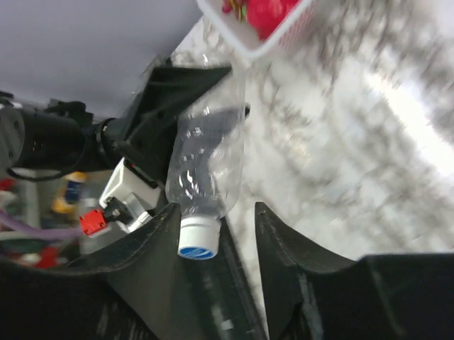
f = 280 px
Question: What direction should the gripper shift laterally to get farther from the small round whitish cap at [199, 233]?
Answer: right

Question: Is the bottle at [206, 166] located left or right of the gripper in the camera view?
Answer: left

